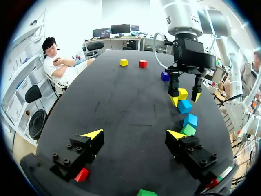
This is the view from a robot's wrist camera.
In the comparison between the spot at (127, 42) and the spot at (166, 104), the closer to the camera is the spot at (166, 104).
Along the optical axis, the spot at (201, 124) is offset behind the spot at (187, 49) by 7.2 centimeters.
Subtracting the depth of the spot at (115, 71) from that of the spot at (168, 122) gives -16.8 centimeters.
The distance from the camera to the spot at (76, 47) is 163.0 centimeters.
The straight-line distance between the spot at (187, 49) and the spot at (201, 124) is 21.8 centimeters.
